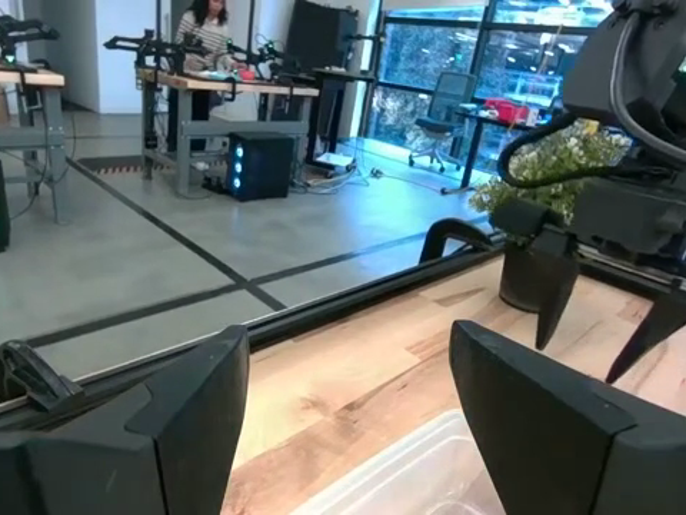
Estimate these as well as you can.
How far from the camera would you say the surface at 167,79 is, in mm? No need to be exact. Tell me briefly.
2800 mm.
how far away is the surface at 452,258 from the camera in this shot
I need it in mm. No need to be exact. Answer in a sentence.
I'd say 681 mm.
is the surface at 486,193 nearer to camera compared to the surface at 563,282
no
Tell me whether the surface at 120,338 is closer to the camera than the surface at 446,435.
no
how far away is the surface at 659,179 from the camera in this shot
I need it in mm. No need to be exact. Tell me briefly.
Looks like 301 mm.
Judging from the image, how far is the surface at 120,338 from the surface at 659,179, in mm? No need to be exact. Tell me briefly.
About 1764 mm, straight-line.
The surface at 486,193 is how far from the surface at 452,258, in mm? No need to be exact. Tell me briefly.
~147 mm
